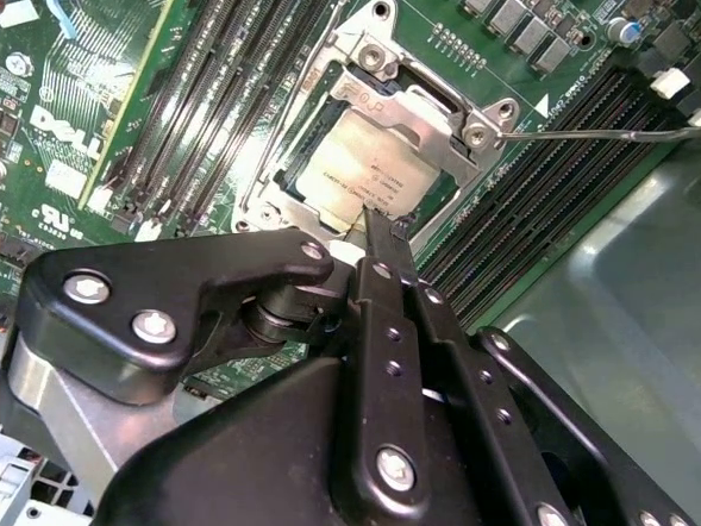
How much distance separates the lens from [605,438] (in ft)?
0.32

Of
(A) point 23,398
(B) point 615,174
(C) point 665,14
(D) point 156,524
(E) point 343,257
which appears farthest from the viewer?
(B) point 615,174

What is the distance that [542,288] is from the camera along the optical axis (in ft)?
0.67

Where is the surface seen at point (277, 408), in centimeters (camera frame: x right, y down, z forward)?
(-1.1, 2.3, 7.2)

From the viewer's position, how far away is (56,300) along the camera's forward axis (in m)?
0.07

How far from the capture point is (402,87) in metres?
0.17

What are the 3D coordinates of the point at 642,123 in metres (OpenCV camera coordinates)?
(0.105, -0.050, 0.170)

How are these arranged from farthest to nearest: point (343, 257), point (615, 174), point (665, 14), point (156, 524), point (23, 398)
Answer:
point (615, 174) → point (665, 14) → point (343, 257) → point (23, 398) → point (156, 524)

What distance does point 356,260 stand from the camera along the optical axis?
5.28 inches

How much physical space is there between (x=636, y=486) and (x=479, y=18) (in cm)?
13.9

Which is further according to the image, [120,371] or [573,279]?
[573,279]

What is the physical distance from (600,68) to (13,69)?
7.94 inches

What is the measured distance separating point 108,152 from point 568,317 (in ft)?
0.58

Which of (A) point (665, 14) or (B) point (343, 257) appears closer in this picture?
(B) point (343, 257)

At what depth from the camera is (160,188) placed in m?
0.18

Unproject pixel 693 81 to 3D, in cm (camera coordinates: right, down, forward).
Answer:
(11.6, -6.1, 16.1)

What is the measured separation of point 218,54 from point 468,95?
8.7cm

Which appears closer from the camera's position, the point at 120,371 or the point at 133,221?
the point at 120,371

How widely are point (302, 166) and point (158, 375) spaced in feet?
0.39

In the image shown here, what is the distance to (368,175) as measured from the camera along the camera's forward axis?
6.81 inches

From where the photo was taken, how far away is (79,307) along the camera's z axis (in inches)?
2.58

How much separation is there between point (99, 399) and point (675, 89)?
177mm

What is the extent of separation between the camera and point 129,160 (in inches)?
6.67
